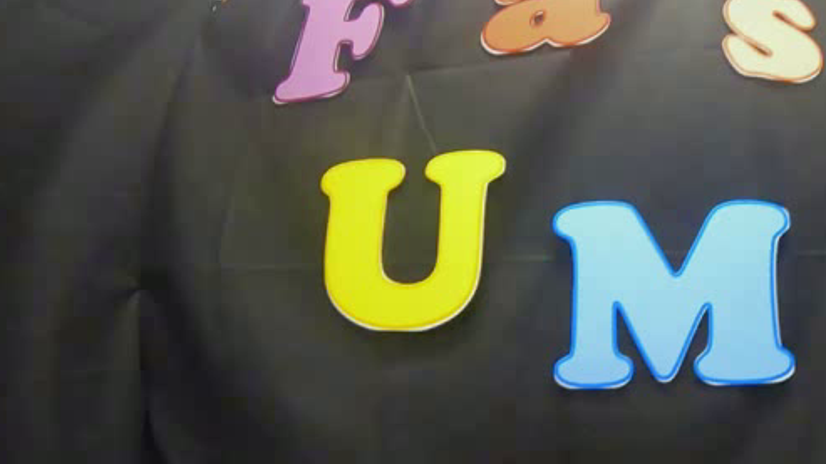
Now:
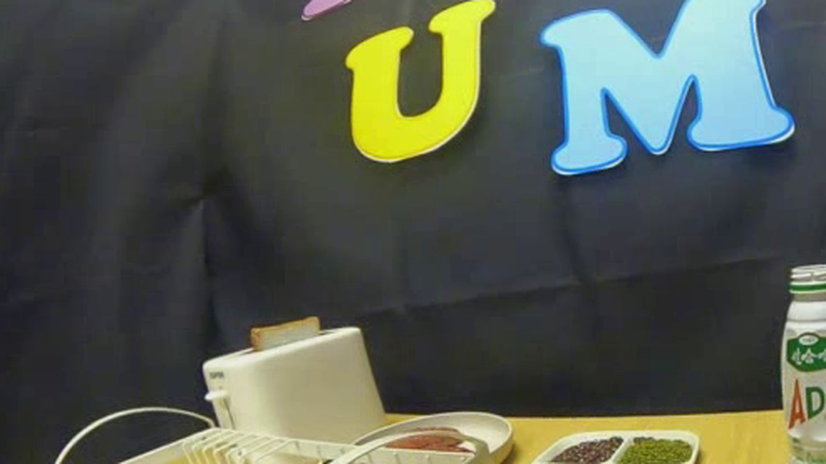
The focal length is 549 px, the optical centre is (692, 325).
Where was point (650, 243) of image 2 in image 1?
[644, 462]
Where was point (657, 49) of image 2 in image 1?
[675, 265]
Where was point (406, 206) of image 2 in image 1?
[388, 379]
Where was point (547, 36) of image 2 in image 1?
[559, 222]
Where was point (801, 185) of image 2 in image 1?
[789, 418]
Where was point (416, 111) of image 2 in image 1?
[405, 277]
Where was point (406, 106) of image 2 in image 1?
[393, 266]
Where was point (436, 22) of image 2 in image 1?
[434, 168]
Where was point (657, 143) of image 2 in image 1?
[664, 370]
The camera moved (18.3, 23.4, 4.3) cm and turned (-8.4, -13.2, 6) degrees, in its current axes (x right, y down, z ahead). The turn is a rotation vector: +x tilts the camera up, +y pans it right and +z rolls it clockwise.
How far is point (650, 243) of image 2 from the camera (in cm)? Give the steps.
In image 1: (644, 462)
Lens distortion: too large to triangulate
Estimated depth: about 73.0 cm
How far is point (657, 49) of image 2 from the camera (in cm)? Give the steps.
In image 1: (675, 265)
Lens distortion: too large to triangulate
Estimated depth: about 68.9 cm
